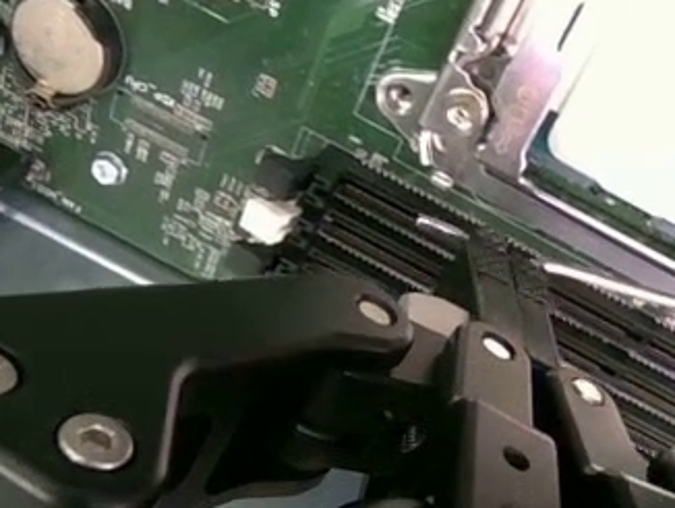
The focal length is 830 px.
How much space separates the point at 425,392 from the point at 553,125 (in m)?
0.064

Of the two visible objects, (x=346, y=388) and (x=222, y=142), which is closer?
(x=346, y=388)

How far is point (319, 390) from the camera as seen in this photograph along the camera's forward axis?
104mm

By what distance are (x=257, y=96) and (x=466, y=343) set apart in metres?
0.083

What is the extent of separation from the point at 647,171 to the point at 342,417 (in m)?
0.077

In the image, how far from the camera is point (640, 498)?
0.091 meters

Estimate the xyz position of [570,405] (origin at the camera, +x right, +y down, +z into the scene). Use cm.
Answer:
(3.3, 2.1, 11.3)

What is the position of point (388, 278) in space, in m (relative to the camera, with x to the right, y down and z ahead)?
(0.011, 0.006, 0.179)

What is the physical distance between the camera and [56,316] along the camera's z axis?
85 mm

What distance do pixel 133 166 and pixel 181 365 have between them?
11.3cm

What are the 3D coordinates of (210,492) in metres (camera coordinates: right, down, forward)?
(-0.015, 0.029, 0.098)

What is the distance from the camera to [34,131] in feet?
0.640

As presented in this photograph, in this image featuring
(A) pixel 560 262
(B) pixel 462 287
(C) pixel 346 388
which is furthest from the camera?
(A) pixel 560 262

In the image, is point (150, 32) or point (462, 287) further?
point (150, 32)

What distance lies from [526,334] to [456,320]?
0.037ft

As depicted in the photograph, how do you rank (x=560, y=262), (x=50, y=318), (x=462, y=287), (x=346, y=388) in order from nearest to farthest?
(x=50, y=318) < (x=346, y=388) < (x=462, y=287) < (x=560, y=262)

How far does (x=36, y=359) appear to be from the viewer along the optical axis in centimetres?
7.9

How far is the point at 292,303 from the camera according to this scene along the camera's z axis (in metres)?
0.105

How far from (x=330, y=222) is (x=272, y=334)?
0.079m

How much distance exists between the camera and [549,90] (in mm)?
147

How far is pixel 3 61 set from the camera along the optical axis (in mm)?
190

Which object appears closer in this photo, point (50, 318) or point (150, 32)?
point (50, 318)

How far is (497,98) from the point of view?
151mm
